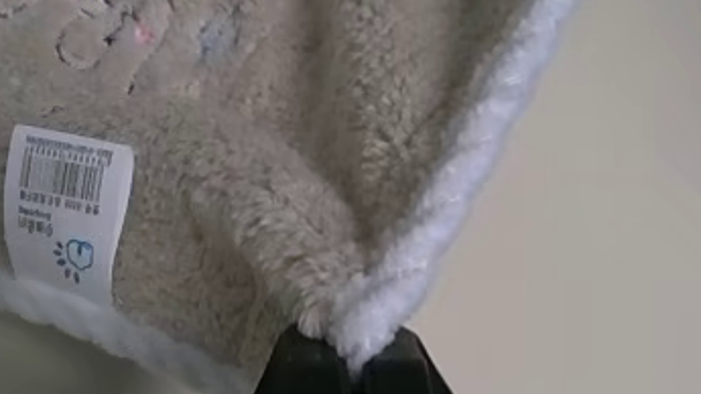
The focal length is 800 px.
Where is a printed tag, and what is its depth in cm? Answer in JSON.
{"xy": [66, 220], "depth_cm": 15.6}
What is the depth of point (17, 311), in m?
0.168
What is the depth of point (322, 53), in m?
0.166
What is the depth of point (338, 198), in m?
0.138
